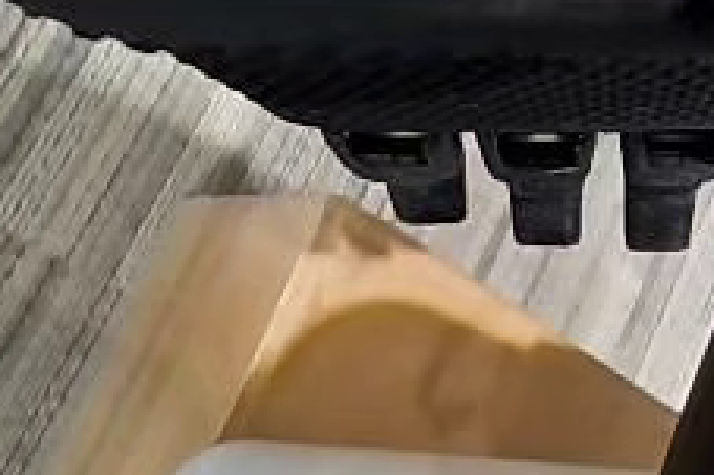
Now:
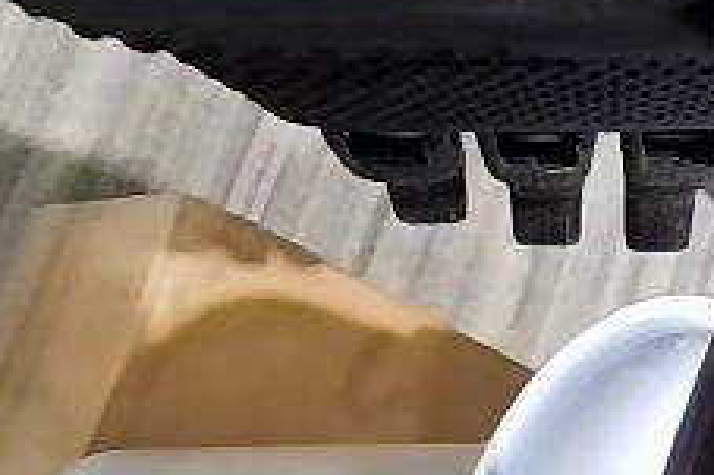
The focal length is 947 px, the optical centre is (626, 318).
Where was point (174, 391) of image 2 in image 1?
[302, 388]
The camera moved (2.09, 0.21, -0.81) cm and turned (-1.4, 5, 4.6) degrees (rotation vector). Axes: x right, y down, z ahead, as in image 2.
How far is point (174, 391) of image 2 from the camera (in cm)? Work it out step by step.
Same point in image 1: (302, 388)
Lens distortion: small
Without the rotation = (302, 388) rotated by (1.4, -5, -4.6) degrees = (213, 397)
Shift in x = 213 - 174 = 39 px
Pixels from centre = 213 - 626 = -413 px
Depth = (focal length * move right - pixels from centre * move ahead) / shift = (947 * 2.09 - (-413) * (-0.81)) / 39 = (1979.23 - 334.53) / 39 = 1644.7 / 39 = 42.2 cm
